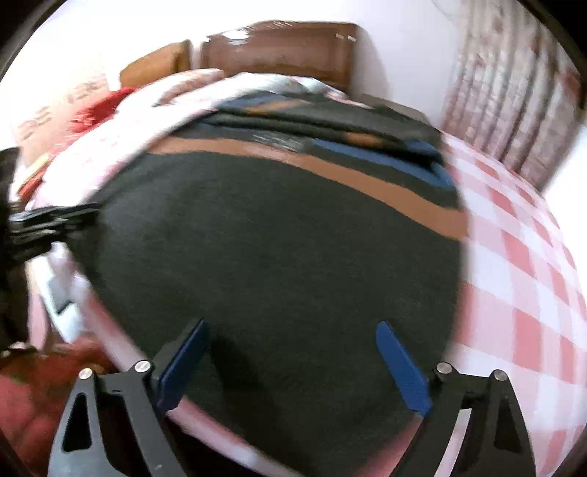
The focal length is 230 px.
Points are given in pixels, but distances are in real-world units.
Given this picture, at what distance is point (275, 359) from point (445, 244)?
6.08 inches

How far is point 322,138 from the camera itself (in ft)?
0.830

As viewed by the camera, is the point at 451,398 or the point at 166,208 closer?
the point at 451,398

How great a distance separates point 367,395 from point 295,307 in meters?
0.064

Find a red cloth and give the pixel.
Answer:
(99,110)

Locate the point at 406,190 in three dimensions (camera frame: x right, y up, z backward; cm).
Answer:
(11.1, 6.3, -19.2)

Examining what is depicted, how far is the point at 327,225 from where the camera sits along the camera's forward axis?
6.41 inches

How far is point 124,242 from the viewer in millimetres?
155

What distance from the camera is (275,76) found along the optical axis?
0.949 meters

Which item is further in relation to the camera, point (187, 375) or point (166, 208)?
point (166, 208)

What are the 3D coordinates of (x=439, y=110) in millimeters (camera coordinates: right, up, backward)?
(1093, 1073, -1137)

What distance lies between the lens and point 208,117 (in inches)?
12.13

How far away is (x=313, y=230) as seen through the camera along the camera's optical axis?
0.525 feet

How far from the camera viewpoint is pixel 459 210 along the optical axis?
0.177 metres

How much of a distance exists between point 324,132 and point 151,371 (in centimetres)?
28.6

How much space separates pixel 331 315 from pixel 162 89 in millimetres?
1417

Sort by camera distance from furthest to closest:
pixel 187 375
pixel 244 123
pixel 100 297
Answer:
pixel 244 123 > pixel 100 297 > pixel 187 375

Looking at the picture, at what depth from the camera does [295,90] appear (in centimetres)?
100.2
